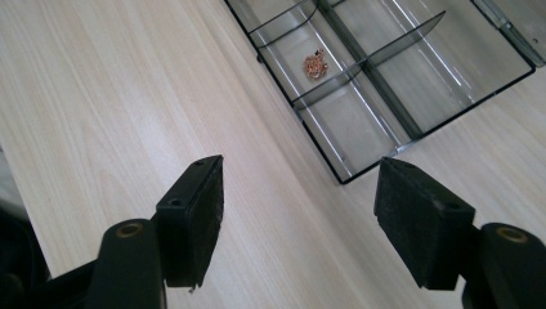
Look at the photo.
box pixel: (x=341, y=122)
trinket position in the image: (x=316, y=66)
